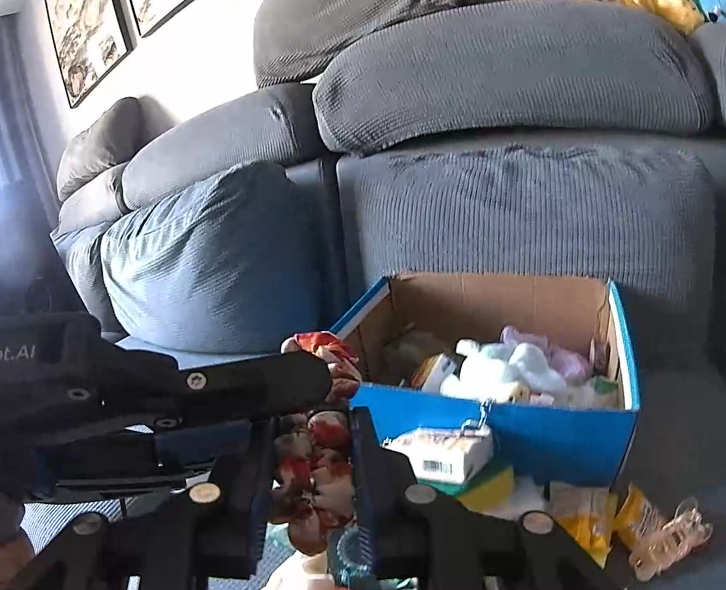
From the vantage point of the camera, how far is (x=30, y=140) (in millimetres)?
1495

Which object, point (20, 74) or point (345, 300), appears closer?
point (345, 300)

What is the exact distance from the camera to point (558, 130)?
51.7 centimetres

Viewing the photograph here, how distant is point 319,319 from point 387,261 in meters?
0.207

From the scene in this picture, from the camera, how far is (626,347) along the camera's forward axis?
12.06 inches

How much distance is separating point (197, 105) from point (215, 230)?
0.718 meters

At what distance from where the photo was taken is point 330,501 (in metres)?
0.091

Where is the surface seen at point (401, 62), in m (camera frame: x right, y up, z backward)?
(0.072, 0.376, -0.551)

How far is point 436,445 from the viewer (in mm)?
269

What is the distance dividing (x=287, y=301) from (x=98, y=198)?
3.081ft

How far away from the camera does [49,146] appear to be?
1541mm

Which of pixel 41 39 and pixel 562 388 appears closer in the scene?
pixel 562 388

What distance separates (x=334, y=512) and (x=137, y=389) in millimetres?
59

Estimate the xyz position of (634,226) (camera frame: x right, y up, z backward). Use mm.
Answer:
(337, 88, -391)

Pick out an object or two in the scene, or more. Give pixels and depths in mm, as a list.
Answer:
- scrunchie (314, 470): 97 mm
- yellow-green sponge (486, 480): 251 mm
- barcoded white pack (445, 451): 256 mm

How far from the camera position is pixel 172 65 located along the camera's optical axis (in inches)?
39.47

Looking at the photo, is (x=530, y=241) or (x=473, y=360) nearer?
(x=473, y=360)

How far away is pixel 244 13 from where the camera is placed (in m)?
0.829
